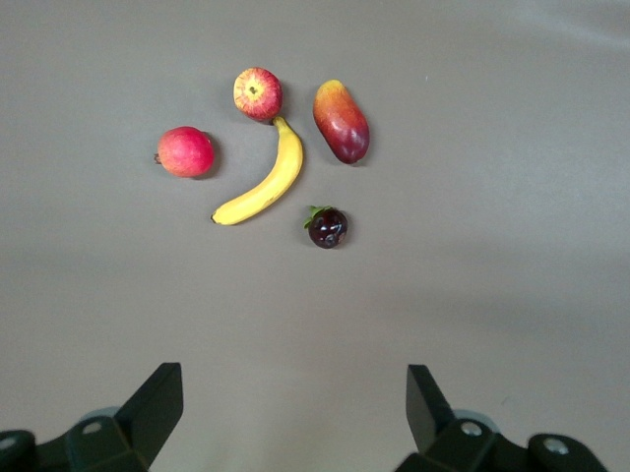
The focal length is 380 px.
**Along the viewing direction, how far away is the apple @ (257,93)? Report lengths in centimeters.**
52.9

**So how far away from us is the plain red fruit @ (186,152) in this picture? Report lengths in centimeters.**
54.8

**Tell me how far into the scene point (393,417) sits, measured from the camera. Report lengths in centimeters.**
64.1

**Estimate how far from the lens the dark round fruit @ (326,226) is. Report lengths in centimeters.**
55.6

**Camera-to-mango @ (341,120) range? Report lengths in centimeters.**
53.1

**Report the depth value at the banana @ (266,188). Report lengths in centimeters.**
56.9

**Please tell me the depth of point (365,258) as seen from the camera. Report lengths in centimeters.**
60.9

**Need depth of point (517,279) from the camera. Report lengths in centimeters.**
59.2

